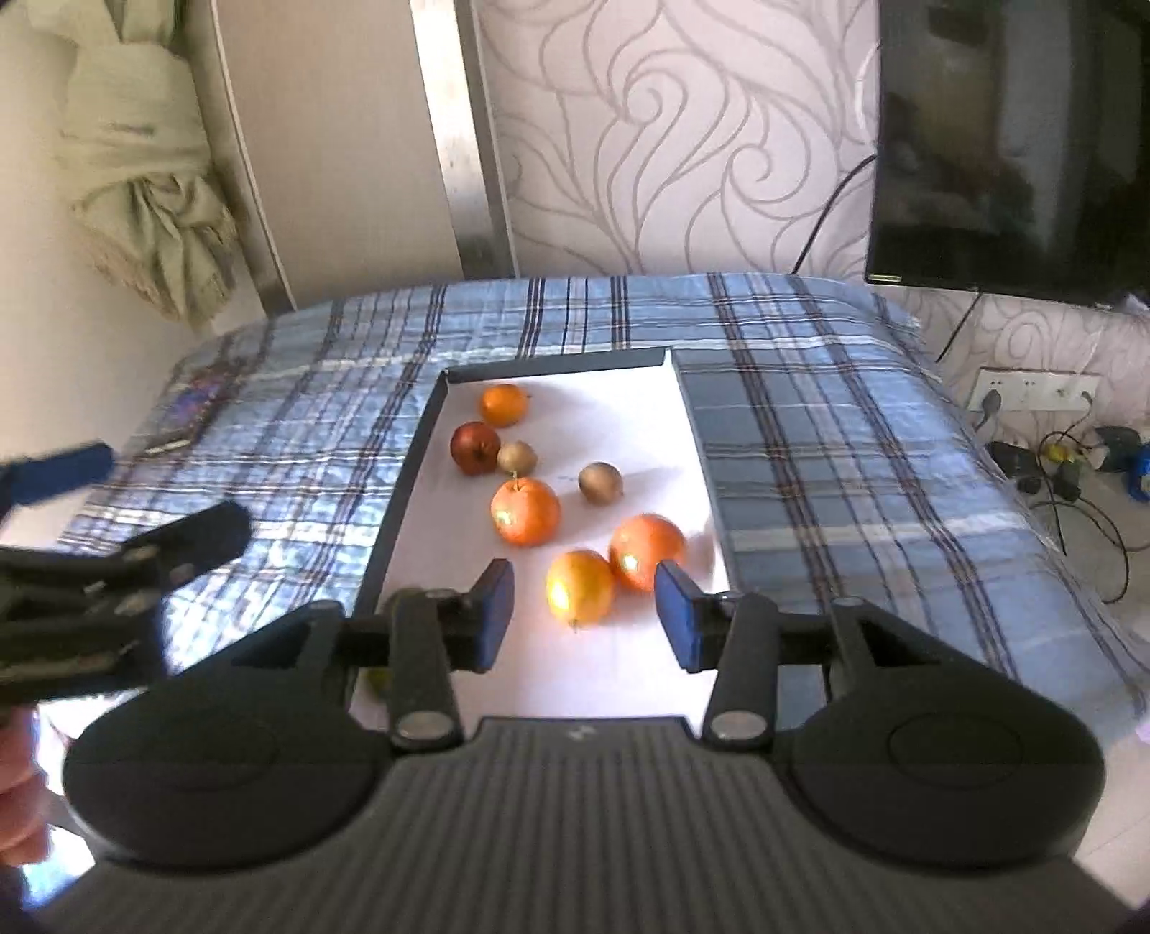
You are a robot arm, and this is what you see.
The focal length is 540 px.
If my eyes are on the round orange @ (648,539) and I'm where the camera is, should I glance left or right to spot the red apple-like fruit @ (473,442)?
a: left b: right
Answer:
a
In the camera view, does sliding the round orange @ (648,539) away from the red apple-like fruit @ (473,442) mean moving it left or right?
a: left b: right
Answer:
b
